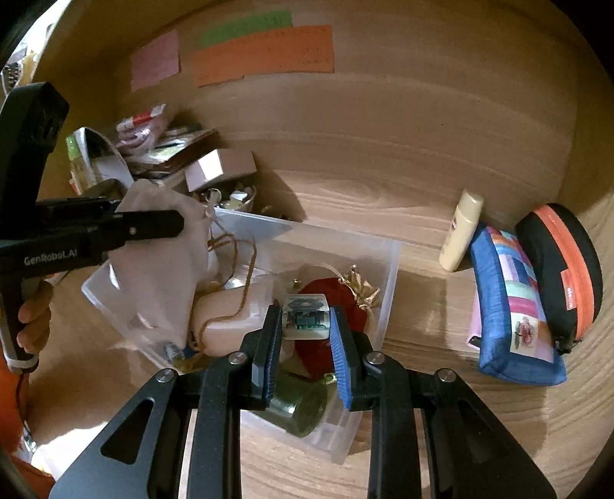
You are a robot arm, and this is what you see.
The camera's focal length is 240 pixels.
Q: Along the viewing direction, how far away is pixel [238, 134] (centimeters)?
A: 29.3
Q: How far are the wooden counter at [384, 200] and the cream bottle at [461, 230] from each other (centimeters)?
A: 10.4
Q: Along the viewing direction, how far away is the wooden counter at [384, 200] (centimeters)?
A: 28.2
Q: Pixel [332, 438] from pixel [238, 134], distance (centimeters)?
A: 35.9
